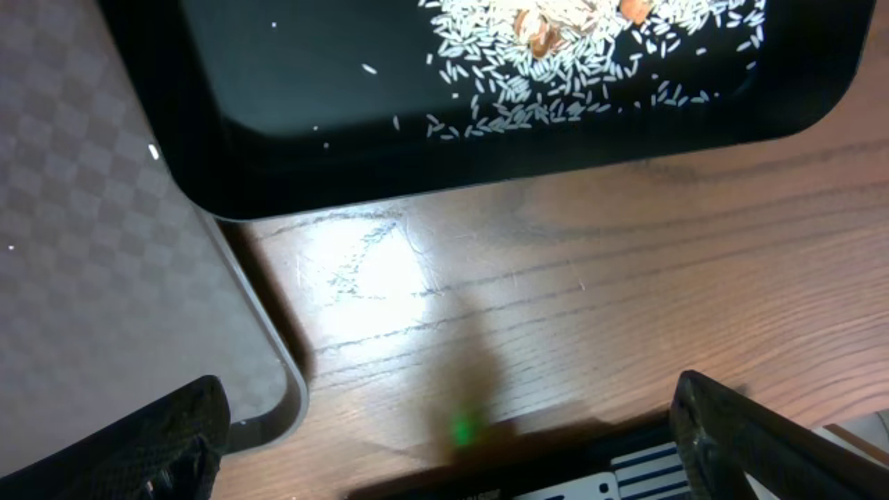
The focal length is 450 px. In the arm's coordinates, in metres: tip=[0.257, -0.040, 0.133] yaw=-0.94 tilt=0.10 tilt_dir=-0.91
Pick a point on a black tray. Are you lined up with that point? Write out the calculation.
Black tray: at (229, 71)
Where the gripper would land: (413, 196)
Gap right in the image ≈ -0.077 m
Gap up in the image ≈ 0.060 m
Image right, in the arm's axes = (cos(yaw), sin(yaw)) = (cos(-0.94), sin(-0.94)) = (0.590, -0.808)
Image up, in the arm's axes = (-sin(yaw), cos(yaw)) = (0.808, 0.590)
Move = gap right × image right + gap up × image up = -0.077 × (0.590, -0.808) + 0.060 × (0.808, 0.590) = (0.003, 0.098) m
Target = tip + move = (0.257, -0.040) + (0.003, 0.098) = (0.260, 0.058) m
Length of the move = √(0.003² + 0.098²) = 0.098 m
Lined up (within 0.02 m)? 0.098 ≥ 0.02, so no
